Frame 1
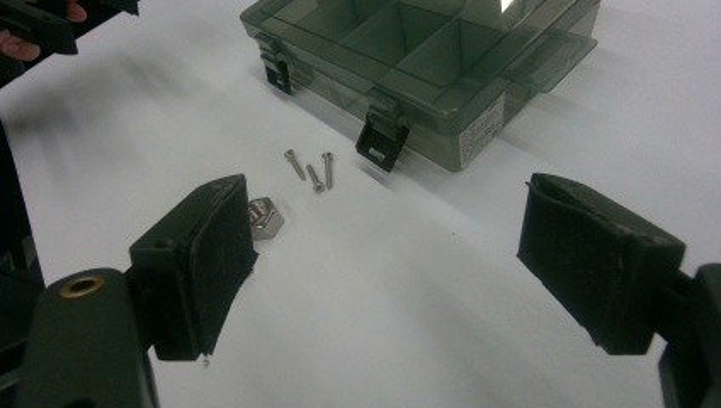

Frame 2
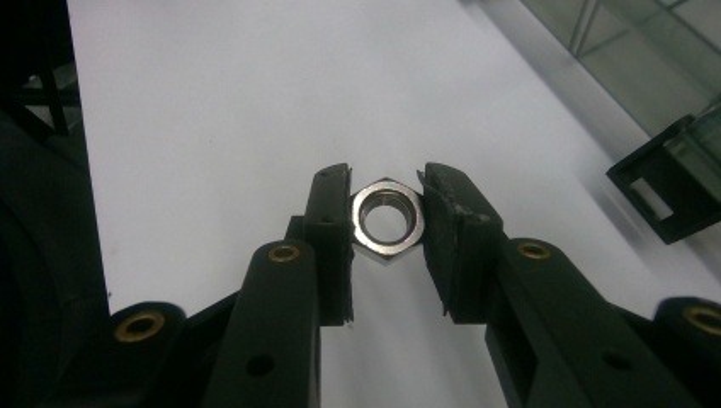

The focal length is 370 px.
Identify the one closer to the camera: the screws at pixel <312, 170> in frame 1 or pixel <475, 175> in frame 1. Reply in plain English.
Going with pixel <475, 175> in frame 1.
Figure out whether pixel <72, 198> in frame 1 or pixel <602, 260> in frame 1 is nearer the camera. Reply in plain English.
Pixel <602, 260> in frame 1 is nearer.
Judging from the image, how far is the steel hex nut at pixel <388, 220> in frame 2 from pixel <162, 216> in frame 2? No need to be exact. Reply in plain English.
Straight line: 11 cm.
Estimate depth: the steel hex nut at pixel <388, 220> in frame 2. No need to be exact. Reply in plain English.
Estimated at 13 cm.
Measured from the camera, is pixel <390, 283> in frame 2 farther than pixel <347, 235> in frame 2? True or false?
true
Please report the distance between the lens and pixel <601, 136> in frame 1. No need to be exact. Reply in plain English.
About 19 cm from the camera.
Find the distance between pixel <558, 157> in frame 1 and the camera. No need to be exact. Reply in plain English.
Close to 19 cm.
